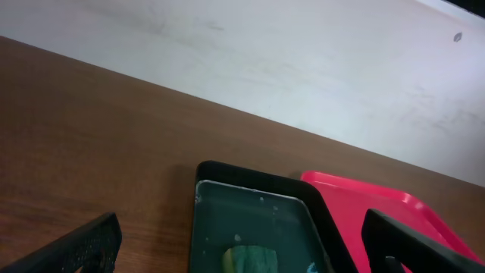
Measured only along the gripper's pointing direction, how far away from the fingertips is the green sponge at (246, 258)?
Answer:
~0.099 m
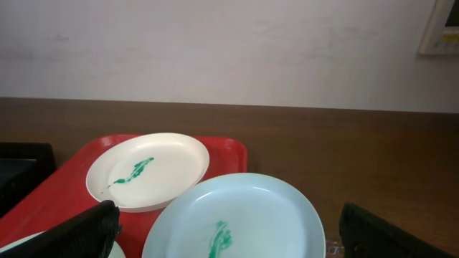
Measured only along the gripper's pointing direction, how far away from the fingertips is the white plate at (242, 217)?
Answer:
~0.141 m
